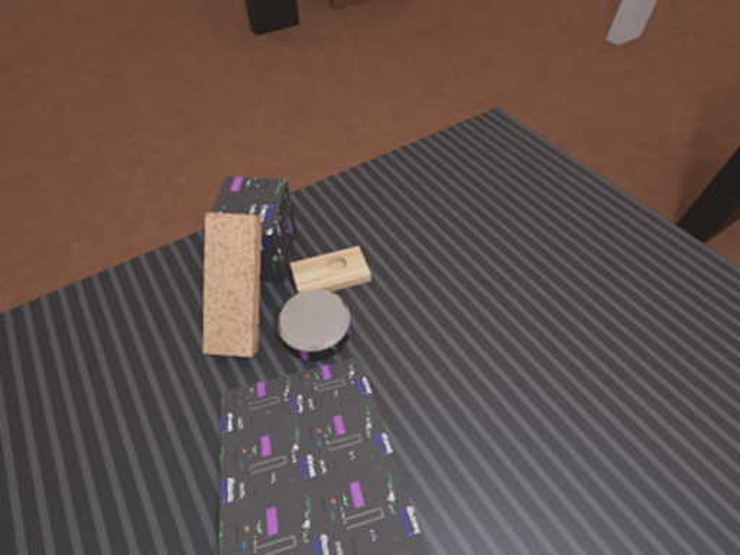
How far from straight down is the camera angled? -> around 37°
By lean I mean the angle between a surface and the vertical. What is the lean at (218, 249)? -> around 47°
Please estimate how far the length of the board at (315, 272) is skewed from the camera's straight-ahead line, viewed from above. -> around 71°
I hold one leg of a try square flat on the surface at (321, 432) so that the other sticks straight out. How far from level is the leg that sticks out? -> around 73°
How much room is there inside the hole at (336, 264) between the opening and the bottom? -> around 1.0 cm
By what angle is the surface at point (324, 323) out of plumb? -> around 90°
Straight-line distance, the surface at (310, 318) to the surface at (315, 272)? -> around 8.9 cm
